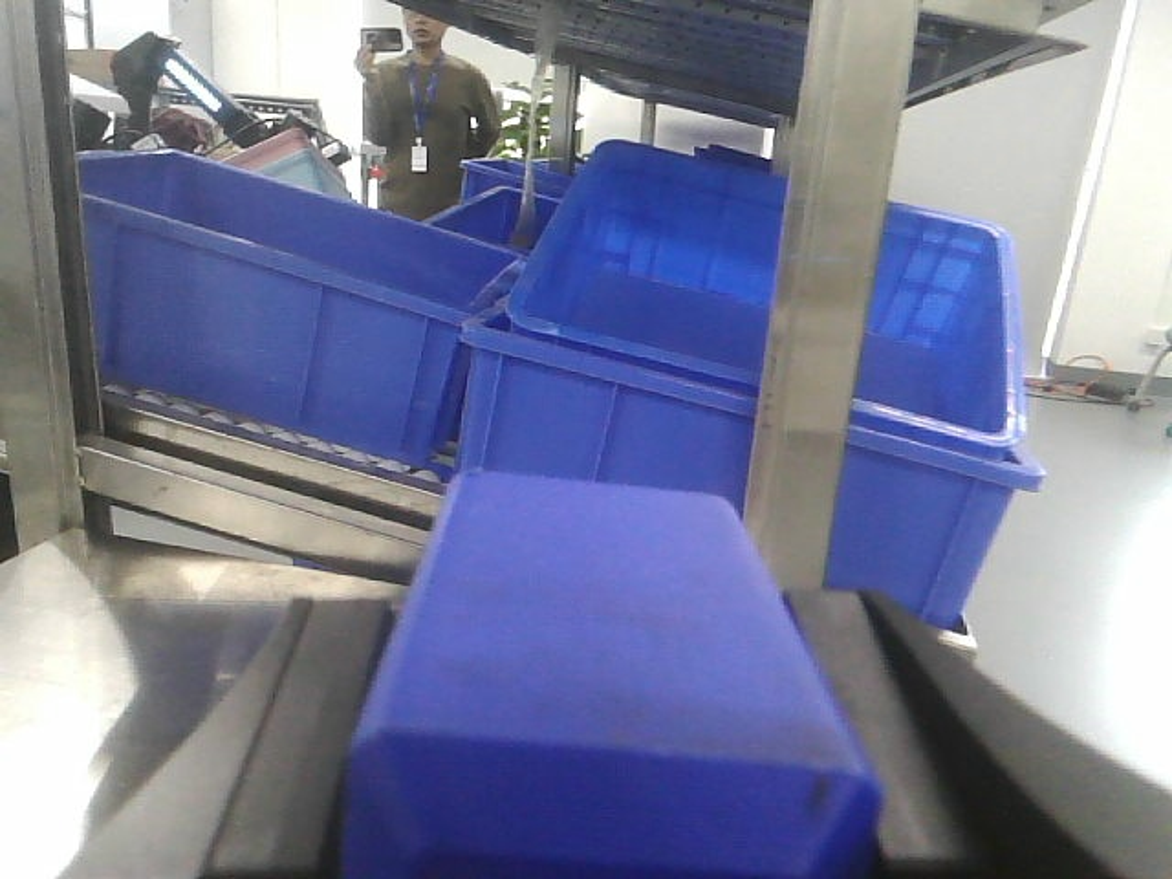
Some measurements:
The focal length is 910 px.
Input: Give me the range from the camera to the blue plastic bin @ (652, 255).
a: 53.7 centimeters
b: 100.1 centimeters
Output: b: 100.1 centimeters
